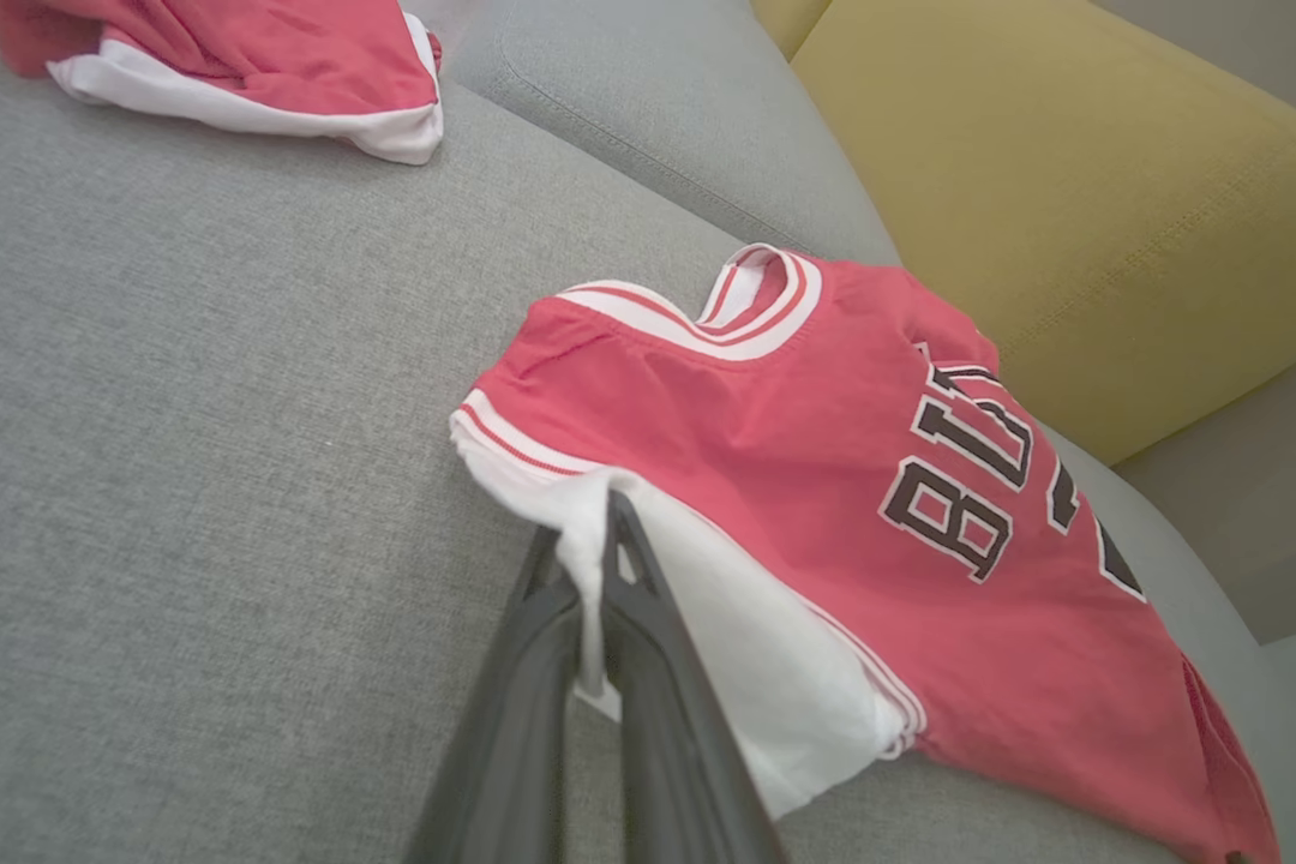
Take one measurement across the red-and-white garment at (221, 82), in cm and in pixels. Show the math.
Real size ≈ 14.7 cm
Edge pixels: (57, 82), (436, 82)
Size in the image = 436 − 57 = 379 px
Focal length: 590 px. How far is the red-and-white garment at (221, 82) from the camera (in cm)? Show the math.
Distance = focal length × real size / size in the image = 590 × 14.7 / 379 = 22.9 cm
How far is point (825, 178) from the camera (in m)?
0.682
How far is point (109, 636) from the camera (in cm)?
11.6
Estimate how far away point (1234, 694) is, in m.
0.360
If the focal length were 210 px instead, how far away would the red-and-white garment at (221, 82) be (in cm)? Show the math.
Distance = focal length × real size / size in the image = 210 × 14.7 / 379 = 8.1 cm
